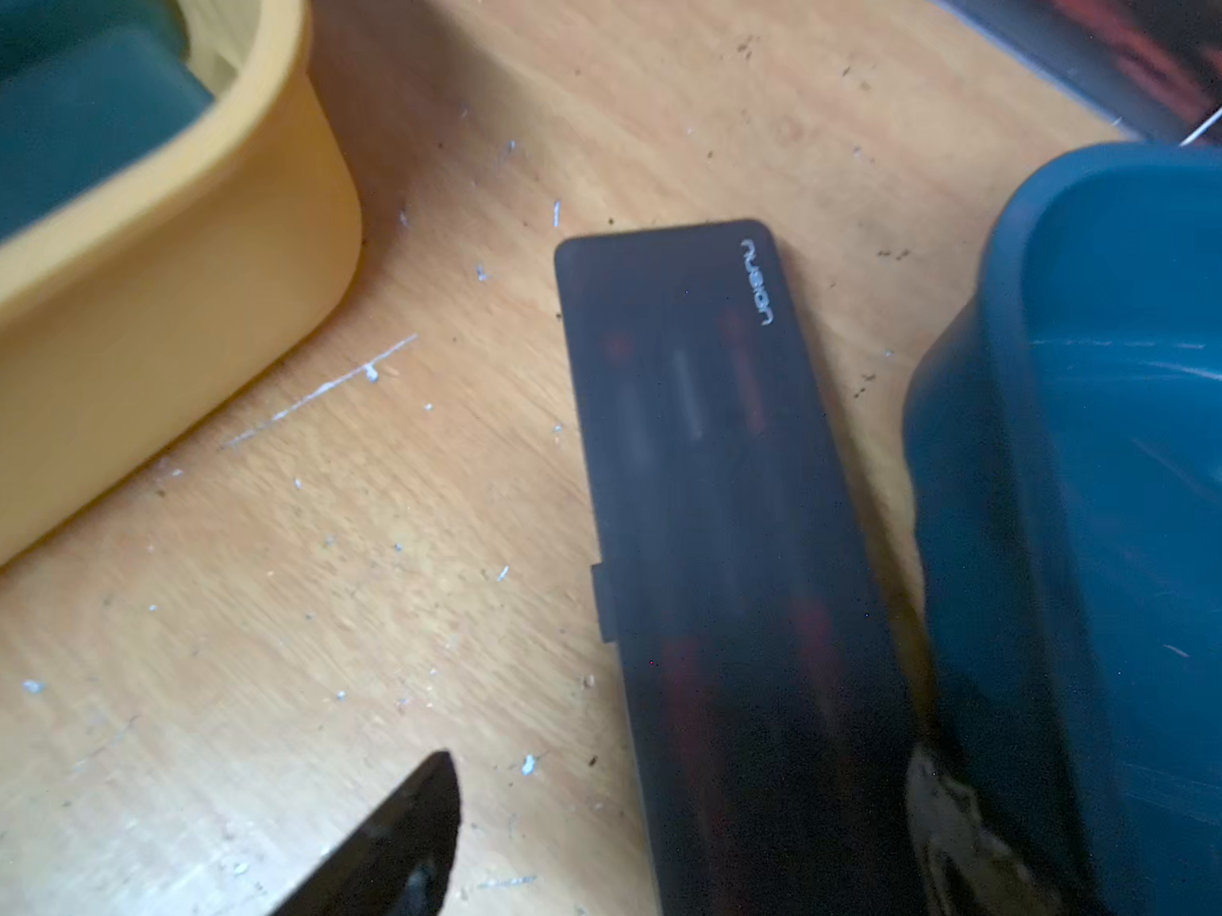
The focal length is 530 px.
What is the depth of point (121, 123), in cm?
14.4
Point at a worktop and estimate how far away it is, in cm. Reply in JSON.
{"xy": [312, 619], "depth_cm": 14.1}
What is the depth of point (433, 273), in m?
0.176
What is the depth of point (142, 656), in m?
0.135
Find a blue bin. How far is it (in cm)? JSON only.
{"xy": [1179, 412], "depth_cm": 18.4}
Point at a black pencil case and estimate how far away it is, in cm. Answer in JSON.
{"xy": [723, 495], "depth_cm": 14.5}
